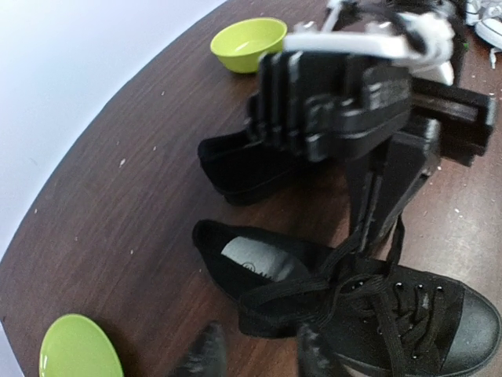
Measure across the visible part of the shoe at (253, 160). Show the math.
Physical span ≈ 6.7 cm
Edges: (236, 133), (274, 192)
Span in pixels = sqrt((274 - 236)^2 + (192 - 133)^2) = 70 px
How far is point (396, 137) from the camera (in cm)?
10.9
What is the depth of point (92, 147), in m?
0.384
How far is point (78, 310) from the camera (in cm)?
25.0
